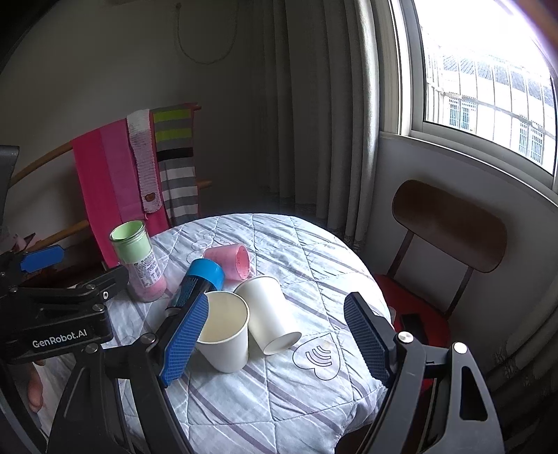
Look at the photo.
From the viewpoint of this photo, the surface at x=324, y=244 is 17.4 inches away.
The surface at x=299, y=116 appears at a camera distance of 37.6 inches.
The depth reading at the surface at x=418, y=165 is 23.9 inches.
